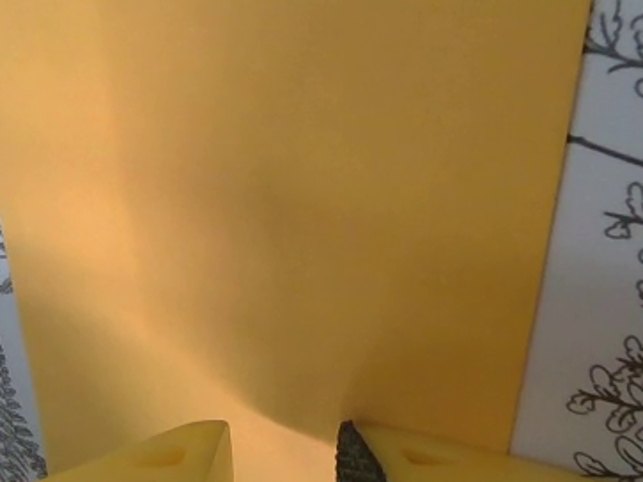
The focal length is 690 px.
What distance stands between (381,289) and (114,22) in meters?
0.05

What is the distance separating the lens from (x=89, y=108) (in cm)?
9.7

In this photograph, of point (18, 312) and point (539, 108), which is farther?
point (18, 312)

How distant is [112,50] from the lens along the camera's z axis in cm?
9.0

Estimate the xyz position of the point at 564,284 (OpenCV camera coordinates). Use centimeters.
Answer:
(2.3, 0.4, 6.8)

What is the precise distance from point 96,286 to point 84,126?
0.03 meters

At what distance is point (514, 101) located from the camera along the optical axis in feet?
0.21

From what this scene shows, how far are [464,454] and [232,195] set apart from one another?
0.135 feet

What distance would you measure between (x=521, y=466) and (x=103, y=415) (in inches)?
3.25

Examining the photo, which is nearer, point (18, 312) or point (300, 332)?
point (300, 332)

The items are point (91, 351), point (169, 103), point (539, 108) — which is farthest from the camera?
point (91, 351)

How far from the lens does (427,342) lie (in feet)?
0.26

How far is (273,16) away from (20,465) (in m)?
0.14

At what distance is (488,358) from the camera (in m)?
0.08

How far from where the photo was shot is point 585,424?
0.241ft

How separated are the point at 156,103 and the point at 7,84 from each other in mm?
34

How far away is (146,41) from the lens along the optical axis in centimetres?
8.6

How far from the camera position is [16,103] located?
0.11 meters

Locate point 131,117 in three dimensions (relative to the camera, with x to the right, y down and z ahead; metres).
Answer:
(-0.026, -0.017, 0.093)

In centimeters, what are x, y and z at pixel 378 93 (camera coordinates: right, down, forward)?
(0.6, -1.5, 7.0)

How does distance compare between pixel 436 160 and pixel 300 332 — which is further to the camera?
pixel 300 332

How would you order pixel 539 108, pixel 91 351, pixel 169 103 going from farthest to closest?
pixel 91 351
pixel 169 103
pixel 539 108

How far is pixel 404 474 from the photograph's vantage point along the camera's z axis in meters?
0.07
